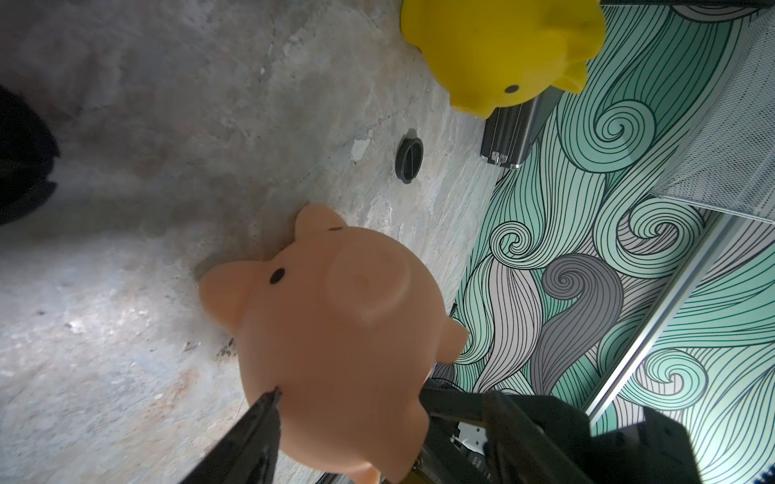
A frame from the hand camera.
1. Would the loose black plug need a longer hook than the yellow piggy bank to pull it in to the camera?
yes
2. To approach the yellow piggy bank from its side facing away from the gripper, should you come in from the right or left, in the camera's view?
right
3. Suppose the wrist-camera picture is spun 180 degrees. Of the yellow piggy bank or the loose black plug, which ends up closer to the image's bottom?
the yellow piggy bank
